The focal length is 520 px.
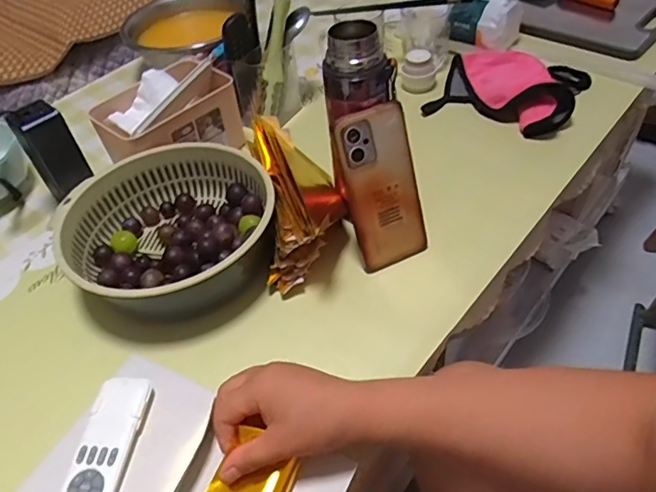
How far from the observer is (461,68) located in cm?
78.3

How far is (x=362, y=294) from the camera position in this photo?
0.545 meters

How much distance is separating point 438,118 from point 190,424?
0.524 metres

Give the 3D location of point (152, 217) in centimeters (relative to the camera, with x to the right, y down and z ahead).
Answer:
(-21.5, -3.5, 63.6)

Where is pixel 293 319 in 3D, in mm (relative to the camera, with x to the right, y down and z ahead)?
(-36, 76, 540)

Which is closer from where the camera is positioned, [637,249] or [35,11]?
[637,249]

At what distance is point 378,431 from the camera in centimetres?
38.1

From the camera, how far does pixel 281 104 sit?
735 mm

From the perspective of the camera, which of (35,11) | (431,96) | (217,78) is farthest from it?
(35,11)

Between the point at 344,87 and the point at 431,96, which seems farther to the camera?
the point at 431,96

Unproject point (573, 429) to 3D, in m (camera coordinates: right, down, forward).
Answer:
(0.171, 0.128, 0.363)

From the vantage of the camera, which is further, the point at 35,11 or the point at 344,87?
the point at 35,11

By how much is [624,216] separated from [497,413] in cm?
102.1

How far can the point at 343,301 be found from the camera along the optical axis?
0.540 m

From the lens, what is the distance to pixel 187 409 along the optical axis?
465 mm

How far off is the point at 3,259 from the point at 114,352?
232mm

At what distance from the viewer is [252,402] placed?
1.295ft

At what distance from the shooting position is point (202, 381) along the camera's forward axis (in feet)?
1.695

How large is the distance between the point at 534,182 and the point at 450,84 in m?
0.192

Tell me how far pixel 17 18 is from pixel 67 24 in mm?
158

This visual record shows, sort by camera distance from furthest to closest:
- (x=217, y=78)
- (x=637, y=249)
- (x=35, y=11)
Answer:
(x=35, y=11), (x=637, y=249), (x=217, y=78)

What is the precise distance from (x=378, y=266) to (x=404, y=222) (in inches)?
2.12

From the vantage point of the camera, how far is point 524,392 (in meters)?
0.389
